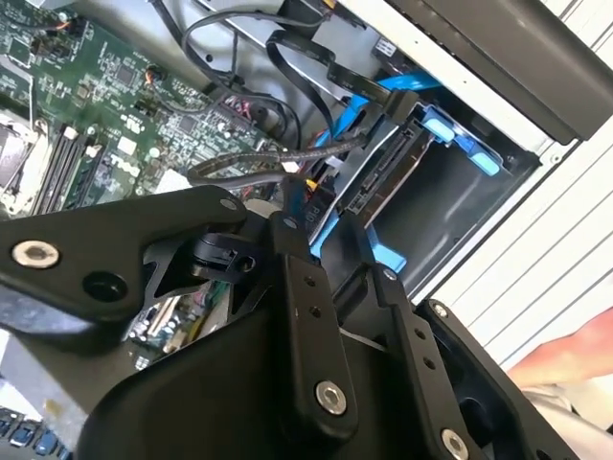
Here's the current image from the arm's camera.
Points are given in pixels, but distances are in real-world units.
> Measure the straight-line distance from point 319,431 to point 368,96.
13.1 centimetres.
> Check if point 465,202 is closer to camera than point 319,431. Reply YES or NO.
NO.
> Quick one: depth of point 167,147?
32.9 centimetres.
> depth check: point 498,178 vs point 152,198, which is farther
Point 498,178.
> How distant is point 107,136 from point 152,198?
27.4 centimetres.
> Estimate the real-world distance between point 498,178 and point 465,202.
2.7 centimetres.
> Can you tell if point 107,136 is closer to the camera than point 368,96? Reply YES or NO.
NO.
